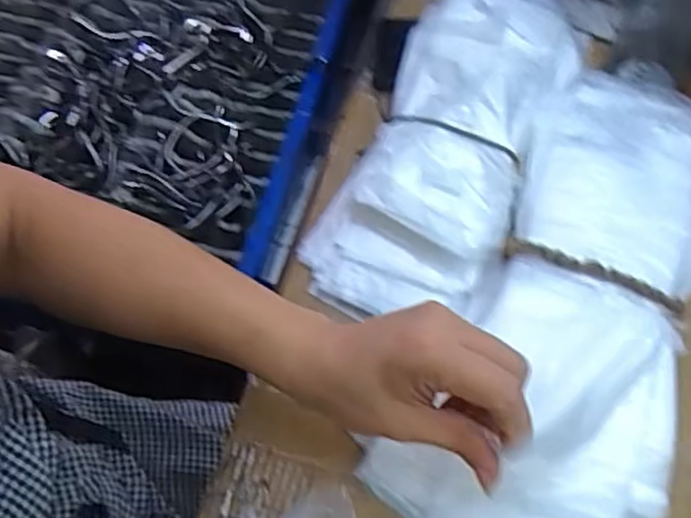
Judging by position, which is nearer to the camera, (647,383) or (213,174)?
(647,383)

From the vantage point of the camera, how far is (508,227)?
0.497 m

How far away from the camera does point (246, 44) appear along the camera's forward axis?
34.01 inches

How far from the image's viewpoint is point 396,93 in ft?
1.837

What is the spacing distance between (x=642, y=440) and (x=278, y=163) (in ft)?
1.773

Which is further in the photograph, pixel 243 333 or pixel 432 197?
pixel 432 197

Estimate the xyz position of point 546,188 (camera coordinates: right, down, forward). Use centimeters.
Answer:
(13.9, -4.9, 48.9)

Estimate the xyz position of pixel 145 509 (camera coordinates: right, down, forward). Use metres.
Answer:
(-0.144, 0.179, 0.486)

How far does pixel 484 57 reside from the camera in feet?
1.744

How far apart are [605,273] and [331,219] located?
195 millimetres

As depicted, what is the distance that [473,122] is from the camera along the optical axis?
52.8 centimetres

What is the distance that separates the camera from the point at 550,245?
467mm

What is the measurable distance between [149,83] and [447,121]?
1.494ft

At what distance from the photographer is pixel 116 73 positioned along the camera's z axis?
2.800ft

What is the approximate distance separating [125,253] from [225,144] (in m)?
0.462

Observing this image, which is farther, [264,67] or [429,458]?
[264,67]

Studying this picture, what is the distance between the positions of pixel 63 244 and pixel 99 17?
0.667m

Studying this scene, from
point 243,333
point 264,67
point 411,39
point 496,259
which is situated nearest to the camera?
point 243,333

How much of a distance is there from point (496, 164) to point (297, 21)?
0.538 metres

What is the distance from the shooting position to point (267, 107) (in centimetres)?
87.9

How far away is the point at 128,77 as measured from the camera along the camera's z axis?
84.7 centimetres

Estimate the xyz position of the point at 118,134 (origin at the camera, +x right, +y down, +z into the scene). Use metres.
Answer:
(-0.269, -0.148, 0.812)

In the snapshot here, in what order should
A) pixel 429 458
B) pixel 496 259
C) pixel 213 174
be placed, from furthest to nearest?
pixel 213 174 > pixel 496 259 > pixel 429 458
